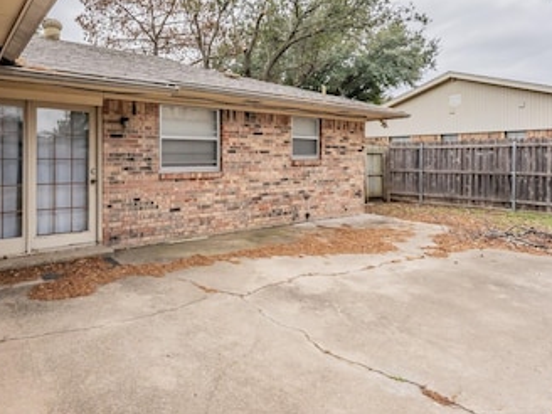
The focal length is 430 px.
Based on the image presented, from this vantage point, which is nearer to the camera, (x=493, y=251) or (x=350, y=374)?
(x=350, y=374)

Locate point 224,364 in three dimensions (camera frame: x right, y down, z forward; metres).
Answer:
(-0.40, 1.14, 3.29)

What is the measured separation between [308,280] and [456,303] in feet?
5.08

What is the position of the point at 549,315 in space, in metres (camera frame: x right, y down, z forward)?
(2.58, 1.00, 4.70)

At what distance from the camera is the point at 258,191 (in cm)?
857

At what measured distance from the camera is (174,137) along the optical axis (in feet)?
23.4

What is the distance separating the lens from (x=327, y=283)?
528cm

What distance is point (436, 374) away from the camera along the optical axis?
3.38 m

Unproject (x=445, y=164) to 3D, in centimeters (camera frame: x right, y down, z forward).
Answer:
(474, -133, 1310)

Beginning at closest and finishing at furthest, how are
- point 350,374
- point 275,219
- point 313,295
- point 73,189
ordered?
point 350,374
point 313,295
point 73,189
point 275,219

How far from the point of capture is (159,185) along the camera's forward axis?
22.7 feet

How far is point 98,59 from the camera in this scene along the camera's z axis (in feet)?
22.2

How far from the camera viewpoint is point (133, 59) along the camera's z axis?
26.2 feet

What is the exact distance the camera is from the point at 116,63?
701 centimetres

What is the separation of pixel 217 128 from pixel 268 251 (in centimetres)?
254

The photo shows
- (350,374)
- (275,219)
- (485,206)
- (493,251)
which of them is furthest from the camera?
(485,206)

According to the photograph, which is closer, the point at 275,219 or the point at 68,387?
the point at 68,387

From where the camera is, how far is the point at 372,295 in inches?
195

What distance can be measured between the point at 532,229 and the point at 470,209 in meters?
3.29

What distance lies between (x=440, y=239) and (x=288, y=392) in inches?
231

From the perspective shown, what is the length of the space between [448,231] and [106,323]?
705 centimetres

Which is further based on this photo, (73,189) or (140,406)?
(73,189)

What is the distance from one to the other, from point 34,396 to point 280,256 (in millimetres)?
4056
